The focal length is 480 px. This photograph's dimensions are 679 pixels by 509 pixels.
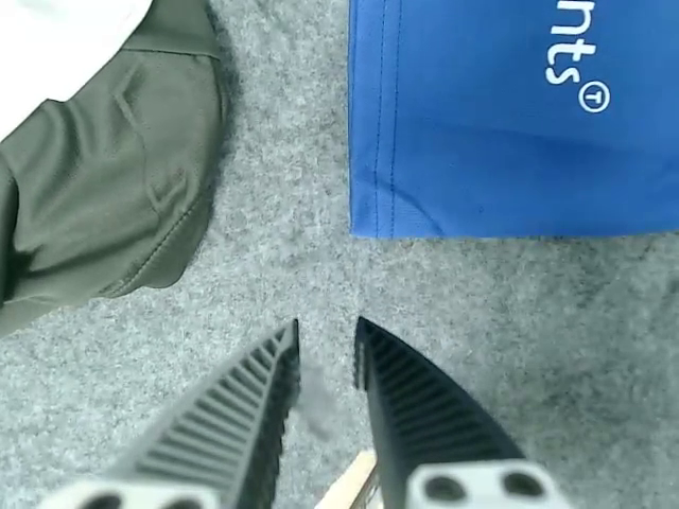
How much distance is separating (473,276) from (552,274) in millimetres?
35

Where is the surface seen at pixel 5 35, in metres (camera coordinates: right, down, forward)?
(-0.113, -0.075, 0.162)

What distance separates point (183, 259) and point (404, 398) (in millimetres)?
137

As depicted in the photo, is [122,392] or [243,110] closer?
[243,110]

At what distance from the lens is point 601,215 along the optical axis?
0.674 feet

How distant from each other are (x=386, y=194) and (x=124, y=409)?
16.8 centimetres

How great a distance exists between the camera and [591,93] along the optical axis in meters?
0.195

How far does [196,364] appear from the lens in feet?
0.762

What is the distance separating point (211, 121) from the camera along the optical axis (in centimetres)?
18.6

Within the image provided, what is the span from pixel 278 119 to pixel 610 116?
13.7 cm

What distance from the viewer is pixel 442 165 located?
201 millimetres

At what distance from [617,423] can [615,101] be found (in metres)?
0.149

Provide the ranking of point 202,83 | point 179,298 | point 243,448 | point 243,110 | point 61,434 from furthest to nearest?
point 61,434 → point 179,298 → point 243,110 → point 202,83 → point 243,448

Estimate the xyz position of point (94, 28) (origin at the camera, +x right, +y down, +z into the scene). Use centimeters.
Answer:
(-8.7, -8.1, 17.1)

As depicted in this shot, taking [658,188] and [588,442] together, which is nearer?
[658,188]

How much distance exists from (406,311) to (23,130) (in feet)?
0.557

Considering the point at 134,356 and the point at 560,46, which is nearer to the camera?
the point at 560,46

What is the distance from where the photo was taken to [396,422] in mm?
91

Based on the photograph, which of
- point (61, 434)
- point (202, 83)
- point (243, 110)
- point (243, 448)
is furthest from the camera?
point (61, 434)

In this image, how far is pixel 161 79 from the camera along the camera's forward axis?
179mm

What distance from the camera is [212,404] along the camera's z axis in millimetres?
94

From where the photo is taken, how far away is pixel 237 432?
0.287ft

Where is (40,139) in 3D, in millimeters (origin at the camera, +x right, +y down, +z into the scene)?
(-111, -43, 179)
